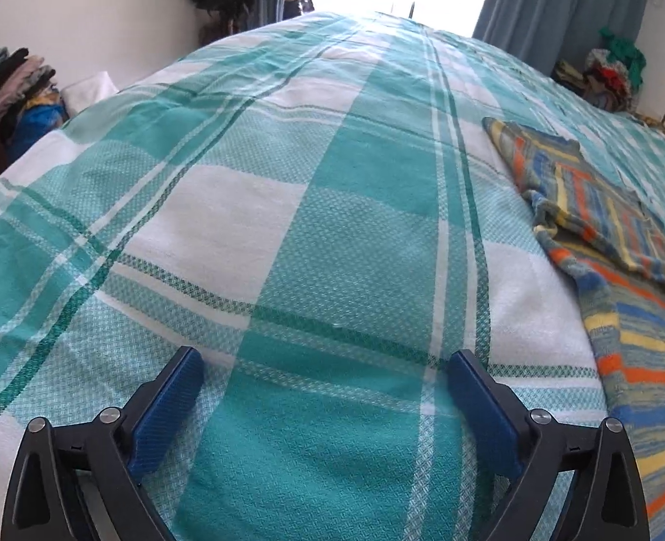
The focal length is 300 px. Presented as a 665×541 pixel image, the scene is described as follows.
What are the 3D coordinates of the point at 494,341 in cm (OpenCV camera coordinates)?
(6.4, 2.8, 10.4)

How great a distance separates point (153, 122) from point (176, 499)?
234 mm

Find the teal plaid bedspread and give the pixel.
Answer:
(279, 188)

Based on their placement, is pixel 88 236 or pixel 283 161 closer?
pixel 88 236

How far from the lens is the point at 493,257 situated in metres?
0.138

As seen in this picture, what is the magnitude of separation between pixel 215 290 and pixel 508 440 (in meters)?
0.109

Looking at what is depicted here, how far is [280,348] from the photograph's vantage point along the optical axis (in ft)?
0.316

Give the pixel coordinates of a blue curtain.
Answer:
[562, 7]

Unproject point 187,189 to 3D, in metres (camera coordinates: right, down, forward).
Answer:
(-0.076, -0.042, 0.142)

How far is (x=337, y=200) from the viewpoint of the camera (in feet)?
0.484

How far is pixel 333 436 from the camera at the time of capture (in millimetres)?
81

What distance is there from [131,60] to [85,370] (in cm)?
196.5

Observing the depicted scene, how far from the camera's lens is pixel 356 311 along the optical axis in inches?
4.25

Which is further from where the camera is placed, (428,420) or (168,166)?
(168,166)

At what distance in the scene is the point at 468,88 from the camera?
33.6 centimetres

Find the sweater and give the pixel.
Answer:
(621, 247)

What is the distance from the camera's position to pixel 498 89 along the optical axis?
0.382 m

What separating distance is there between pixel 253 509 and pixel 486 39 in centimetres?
249.8

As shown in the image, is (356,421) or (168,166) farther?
(168,166)

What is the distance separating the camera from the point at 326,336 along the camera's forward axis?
100 mm
